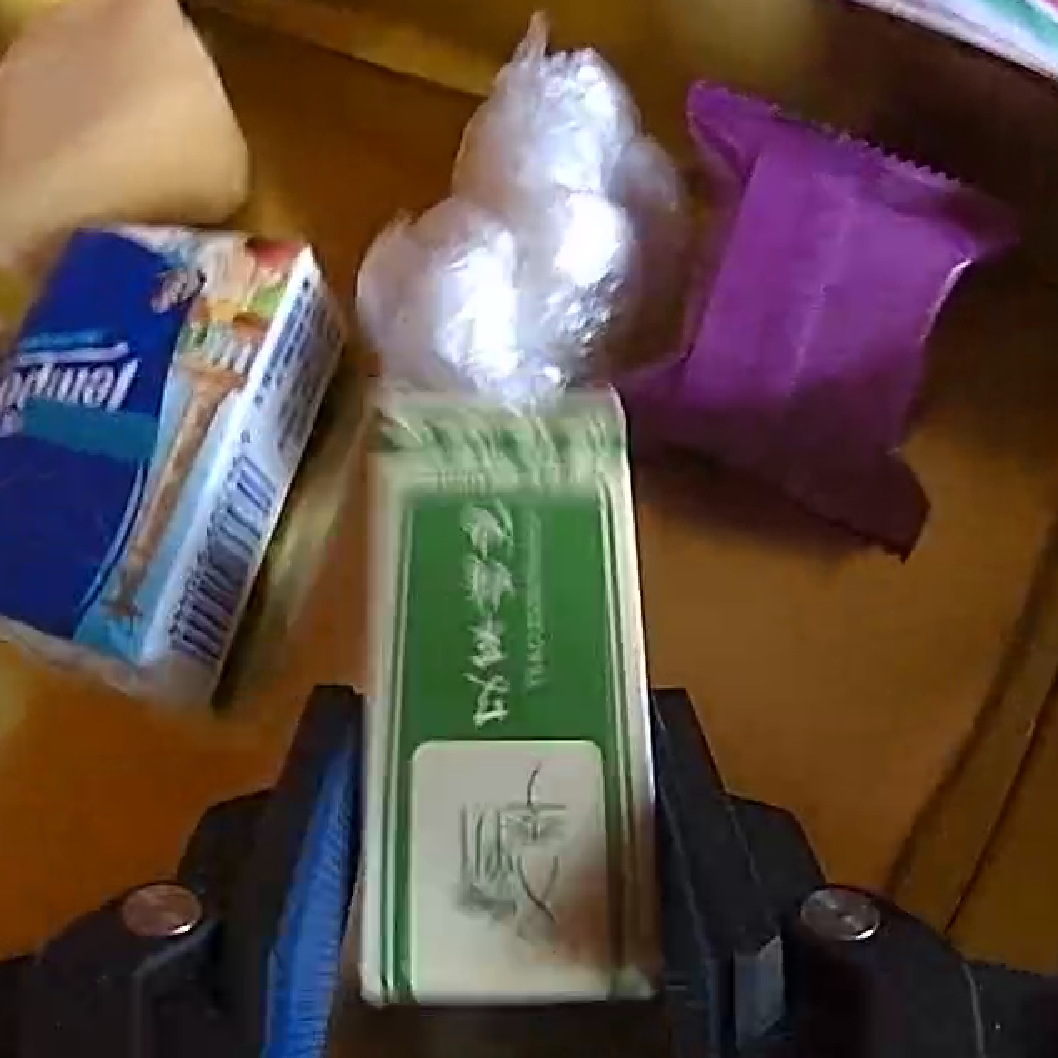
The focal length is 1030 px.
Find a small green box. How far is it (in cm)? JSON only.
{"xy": [504, 792], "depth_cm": 10.5}
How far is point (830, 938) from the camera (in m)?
0.075
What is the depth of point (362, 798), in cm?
10.6
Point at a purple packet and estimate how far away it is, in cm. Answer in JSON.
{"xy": [837, 250], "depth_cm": 13.9}
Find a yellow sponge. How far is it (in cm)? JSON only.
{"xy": [105, 114], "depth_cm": 17.5}
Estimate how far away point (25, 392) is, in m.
0.156
